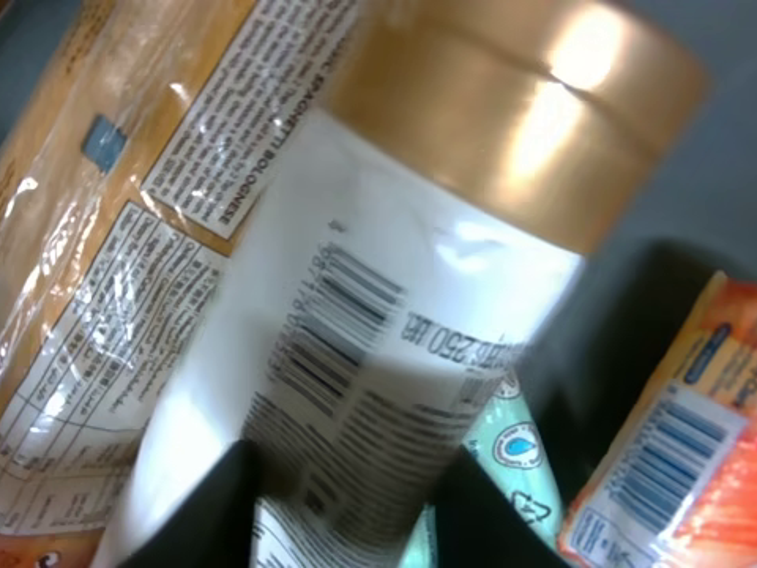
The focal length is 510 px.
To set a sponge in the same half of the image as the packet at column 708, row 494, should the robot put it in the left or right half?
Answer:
right
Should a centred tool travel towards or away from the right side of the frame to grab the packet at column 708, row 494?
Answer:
towards
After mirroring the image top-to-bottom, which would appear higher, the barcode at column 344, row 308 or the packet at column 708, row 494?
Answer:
the packet
